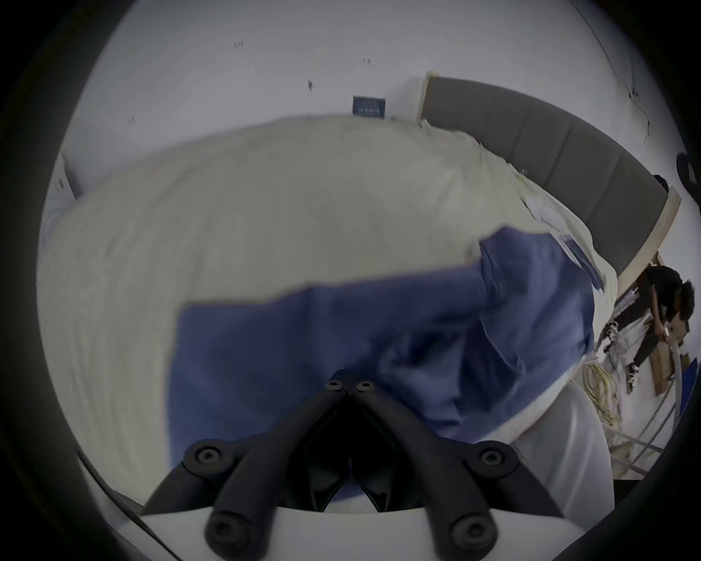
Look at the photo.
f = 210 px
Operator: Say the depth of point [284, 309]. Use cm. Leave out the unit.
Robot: 14.4
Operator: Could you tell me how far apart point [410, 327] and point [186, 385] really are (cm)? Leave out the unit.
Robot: 16.9
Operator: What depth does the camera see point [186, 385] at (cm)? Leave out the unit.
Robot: 10.4
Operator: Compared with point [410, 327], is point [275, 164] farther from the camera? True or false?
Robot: true
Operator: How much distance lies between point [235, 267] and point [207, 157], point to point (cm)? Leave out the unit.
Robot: 41.2
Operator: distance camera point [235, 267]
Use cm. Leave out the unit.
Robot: 17.1
